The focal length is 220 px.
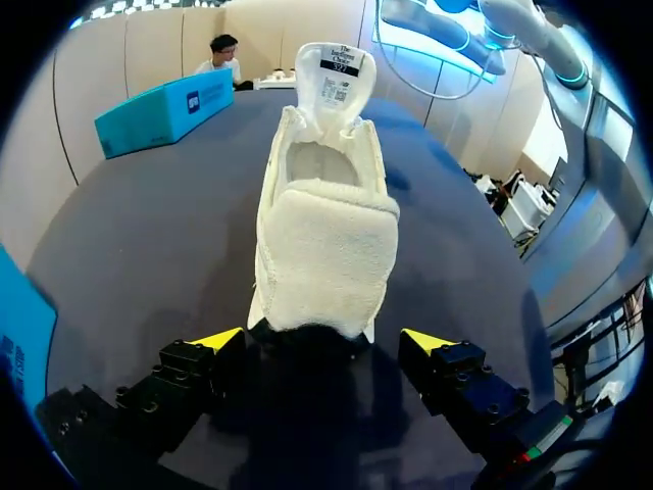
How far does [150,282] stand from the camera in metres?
0.156

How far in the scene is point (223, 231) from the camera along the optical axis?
205mm

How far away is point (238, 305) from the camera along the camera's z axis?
15.9cm

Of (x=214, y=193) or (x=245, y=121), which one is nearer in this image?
(x=214, y=193)

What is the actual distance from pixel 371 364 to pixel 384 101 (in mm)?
994

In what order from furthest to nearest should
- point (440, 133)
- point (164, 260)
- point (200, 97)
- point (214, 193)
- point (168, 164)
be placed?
point (440, 133), point (200, 97), point (168, 164), point (214, 193), point (164, 260)

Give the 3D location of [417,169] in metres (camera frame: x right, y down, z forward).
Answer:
(0.166, -0.142, 0.339)

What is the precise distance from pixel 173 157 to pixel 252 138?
15.9cm

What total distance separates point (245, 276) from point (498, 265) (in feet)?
0.985

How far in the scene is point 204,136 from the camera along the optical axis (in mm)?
368

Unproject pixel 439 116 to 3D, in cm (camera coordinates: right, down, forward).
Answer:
(115.3, -133.7, 163.5)

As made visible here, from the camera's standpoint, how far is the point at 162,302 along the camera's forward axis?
14.7cm

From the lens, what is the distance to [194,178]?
263mm

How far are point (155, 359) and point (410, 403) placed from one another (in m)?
0.200

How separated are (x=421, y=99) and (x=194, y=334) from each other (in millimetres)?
2328

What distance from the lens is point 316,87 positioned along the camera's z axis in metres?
0.147

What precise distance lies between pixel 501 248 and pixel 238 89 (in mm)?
2038

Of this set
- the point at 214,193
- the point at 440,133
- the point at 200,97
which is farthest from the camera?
the point at 440,133

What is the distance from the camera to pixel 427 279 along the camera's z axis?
0.193 m

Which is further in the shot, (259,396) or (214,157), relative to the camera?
(214,157)

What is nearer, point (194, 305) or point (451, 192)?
point (194, 305)

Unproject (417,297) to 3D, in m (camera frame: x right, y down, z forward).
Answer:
(0.084, 0.043, 0.179)

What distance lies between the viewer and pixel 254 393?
118mm
